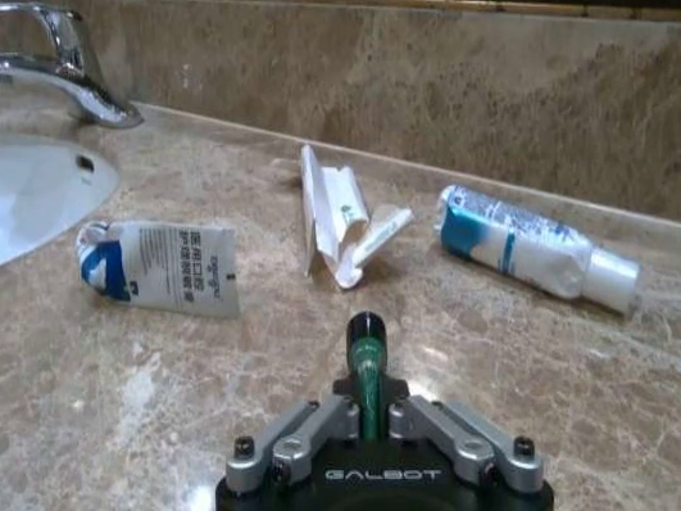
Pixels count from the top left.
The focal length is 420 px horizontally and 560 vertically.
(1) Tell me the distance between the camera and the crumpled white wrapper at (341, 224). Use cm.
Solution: 33.9
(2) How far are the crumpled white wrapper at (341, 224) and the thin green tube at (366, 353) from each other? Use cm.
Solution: 13.8
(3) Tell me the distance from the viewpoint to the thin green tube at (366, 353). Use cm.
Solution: 21.5
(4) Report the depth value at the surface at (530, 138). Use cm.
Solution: 39.9
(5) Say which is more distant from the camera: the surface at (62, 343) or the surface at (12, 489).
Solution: surface at (62, 343)
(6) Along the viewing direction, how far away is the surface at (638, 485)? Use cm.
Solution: 19.4
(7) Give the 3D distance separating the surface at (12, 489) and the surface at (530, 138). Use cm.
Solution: 43.3
